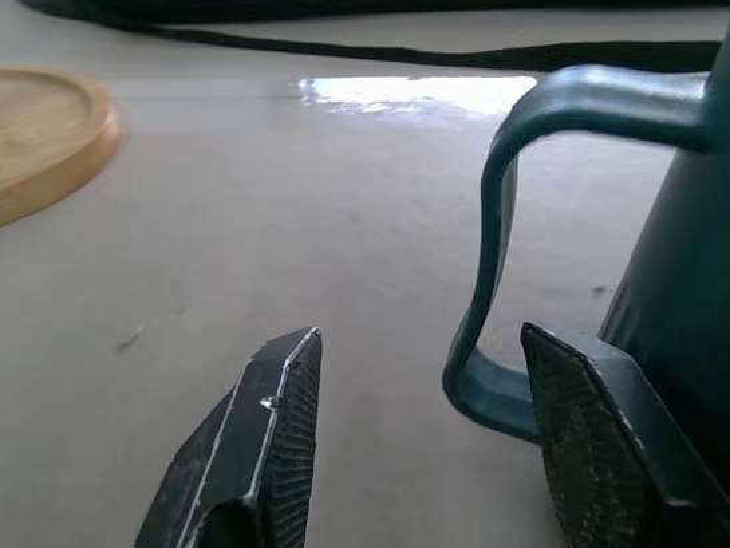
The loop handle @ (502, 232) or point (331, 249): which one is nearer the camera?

The loop handle @ (502, 232).

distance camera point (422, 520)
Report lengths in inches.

About 4.0 in.

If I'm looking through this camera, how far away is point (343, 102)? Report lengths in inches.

About 10.0 in.

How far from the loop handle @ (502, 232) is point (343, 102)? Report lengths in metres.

About 0.189 m.

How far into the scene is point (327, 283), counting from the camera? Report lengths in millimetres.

About 161 mm.

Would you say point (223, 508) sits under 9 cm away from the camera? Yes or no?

Yes.

